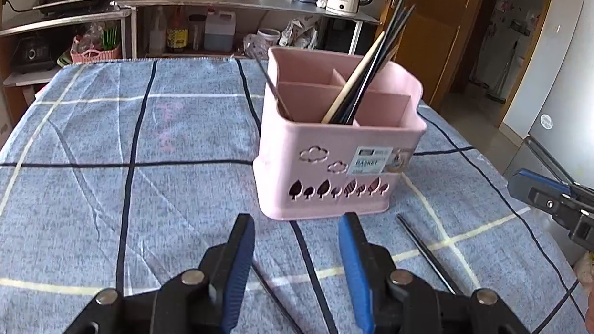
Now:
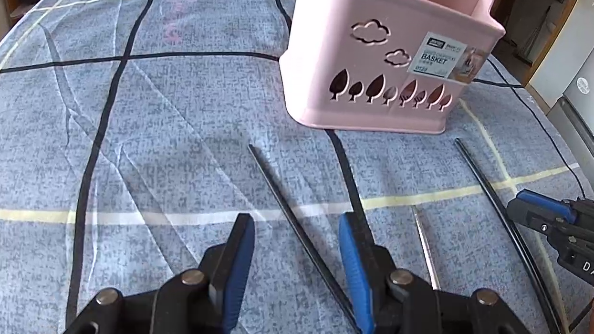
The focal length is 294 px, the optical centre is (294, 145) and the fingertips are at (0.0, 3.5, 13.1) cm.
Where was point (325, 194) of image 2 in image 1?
[289, 270]
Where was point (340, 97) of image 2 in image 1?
[298, 197]
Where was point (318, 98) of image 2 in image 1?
[282, 200]
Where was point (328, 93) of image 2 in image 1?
[289, 196]
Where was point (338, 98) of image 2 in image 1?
[296, 198]
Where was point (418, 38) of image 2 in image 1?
[351, 152]
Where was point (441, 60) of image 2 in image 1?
[372, 162]
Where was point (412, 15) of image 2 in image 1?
[344, 138]
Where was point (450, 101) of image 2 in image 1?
[389, 187]
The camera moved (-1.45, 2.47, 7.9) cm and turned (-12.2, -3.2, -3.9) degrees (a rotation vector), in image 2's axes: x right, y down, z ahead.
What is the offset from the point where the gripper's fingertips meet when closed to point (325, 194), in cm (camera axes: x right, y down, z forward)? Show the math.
In image 1: (289, 270)
Lens distortion: small
Without the rotation = (289, 270) rotated by (12.2, 3.2, 3.9) degrees = (299, 201)
Shift in x = 299 - 325 = -26 px
Pixels from centre = 299 - 294 = 5 px
Depth = (focal length × move right - pixels from centre × move ahead) / shift = (294 × (-1.45) - 5 × 7.9) / (-26) = (-426.3 - 39.5) / (-26) = -465.8 / (-26) = 17.9 cm
Right of the camera = (x - centre x) × depth / focal length = (325 - 294) × 17.9 / 294 = 1.9 cm
Down from the camera = (y - centre y) × depth / focal length = (194 - 145) × 17.9 / 294 = 3.0 cm
Offset = (right, down, depth) - fingertips = (1.9, 3.0, 17.9) - (0.0, 3.5, 13.1) = (1.9, -0.5, 4.8) cm
Would closing now pinch that exact spot? no
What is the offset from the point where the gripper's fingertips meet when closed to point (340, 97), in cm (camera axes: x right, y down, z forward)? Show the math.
In image 1: (298, 197)
Lens distortion: small
Without the rotation = (298, 197) rotated by (12.2, 3.2, 3.9) degrees = (313, 135)
Shift in y = 135 - 97 = 38 px
Pixels from centre = 135 - 145 = -10 px
Depth = (focal length × move down - pixels from centre × move ahead) / shift = (294 × 2.47 - (-10) × 7.9) / 38 = (726.18 - (-79)) / 38 = 805.18 / 38 = 21.2 cm
Right of the camera = (x - centre x) × depth / focal length = (340 - 294) × 21.2 / 294 = 3.3 cm
Down from the camera = (y - centre y) × depth / focal length = (97 - 145) × 21.2 / 294 = -3.5 cm
Offset = (right, down, depth) - fingertips = (3.3, -3.5, 21.2) - (0.0, 3.5, 13.1) = (3.3, -7.0, 8.1) cm
Would closing now pinch that exact spot? no
